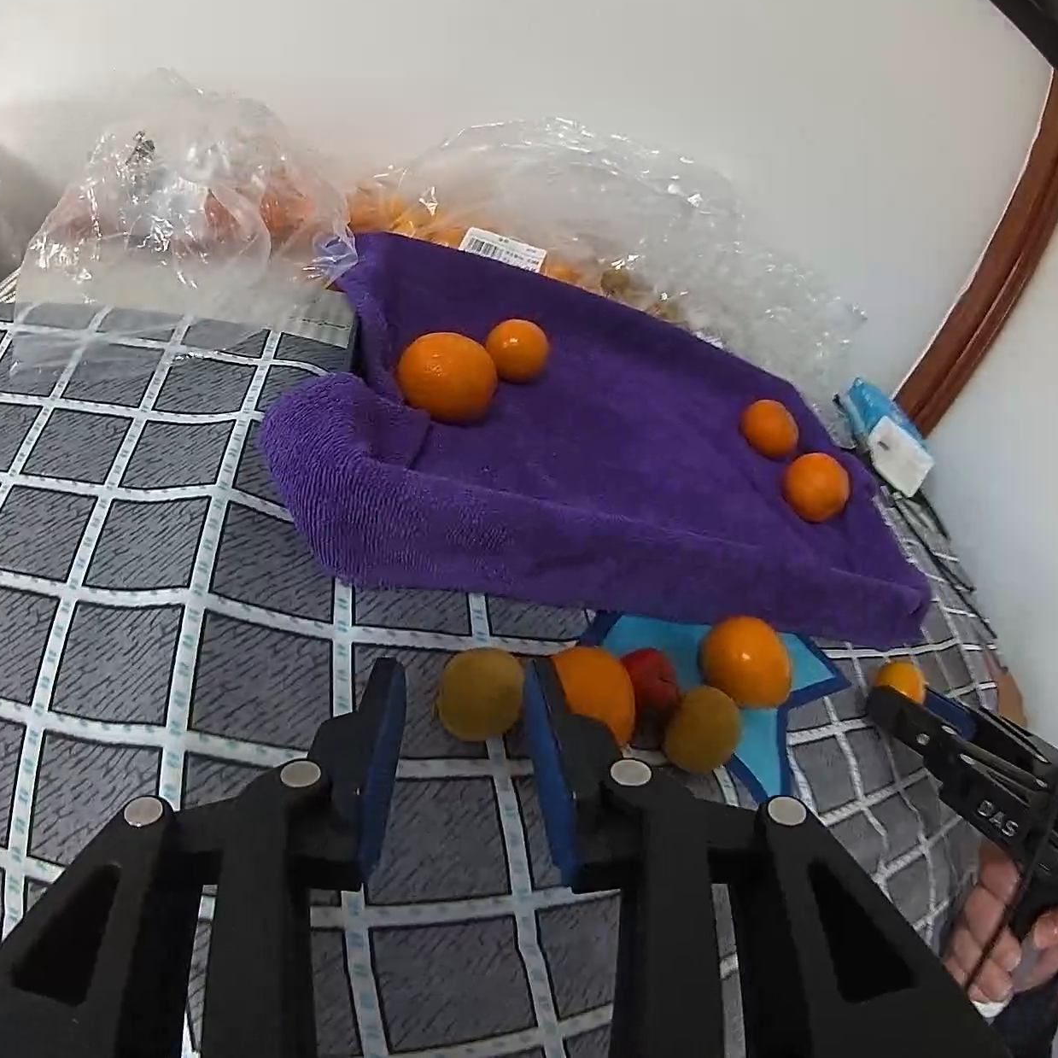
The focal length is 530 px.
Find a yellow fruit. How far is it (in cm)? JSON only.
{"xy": [480, 693], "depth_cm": 12.7}
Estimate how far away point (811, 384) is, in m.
0.424
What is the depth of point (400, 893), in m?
0.102
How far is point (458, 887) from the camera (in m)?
0.107
